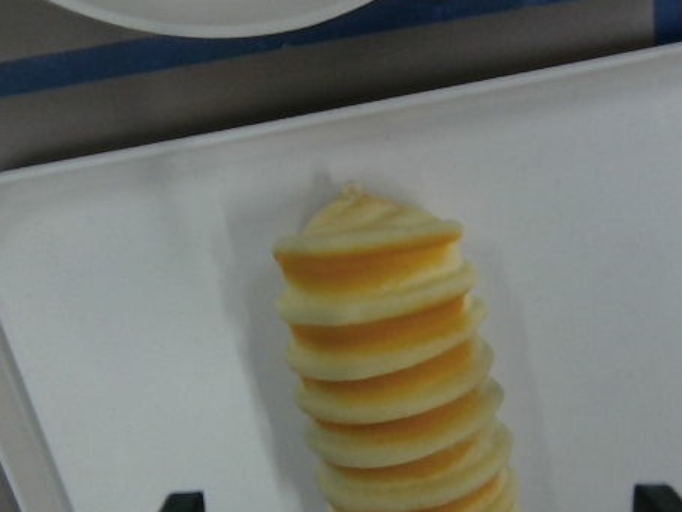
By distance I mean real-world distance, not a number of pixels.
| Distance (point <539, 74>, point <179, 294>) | 14 cm |
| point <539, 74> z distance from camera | 21 cm |
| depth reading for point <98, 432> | 25 cm |
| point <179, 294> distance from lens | 24 cm |
